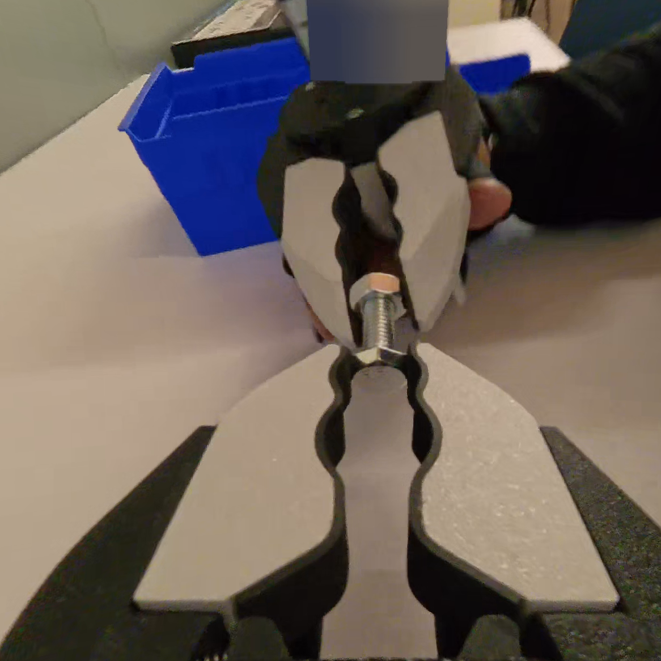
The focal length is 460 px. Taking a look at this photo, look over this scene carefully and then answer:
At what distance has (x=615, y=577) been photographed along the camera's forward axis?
5.9 cm

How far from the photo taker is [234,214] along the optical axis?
1.233 feet

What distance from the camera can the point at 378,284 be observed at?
0.471ft

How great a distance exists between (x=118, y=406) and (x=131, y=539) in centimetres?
22.4

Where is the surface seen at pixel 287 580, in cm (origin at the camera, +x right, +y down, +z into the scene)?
(-0.6, 3.7, 6.3)

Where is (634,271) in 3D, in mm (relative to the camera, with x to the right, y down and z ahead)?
(197, -35, 280)

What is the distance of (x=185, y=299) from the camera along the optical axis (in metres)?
0.354

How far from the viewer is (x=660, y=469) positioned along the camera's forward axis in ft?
0.573

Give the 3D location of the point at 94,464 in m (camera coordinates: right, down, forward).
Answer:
(-0.120, 0.072, 0.244)

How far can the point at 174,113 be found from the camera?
0.487m

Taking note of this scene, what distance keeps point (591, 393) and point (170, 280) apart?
1.016 ft

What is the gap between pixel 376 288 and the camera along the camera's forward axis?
0.468 feet

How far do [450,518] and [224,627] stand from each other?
0.122 feet

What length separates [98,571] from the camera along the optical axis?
67 millimetres

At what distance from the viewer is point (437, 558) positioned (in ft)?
0.209
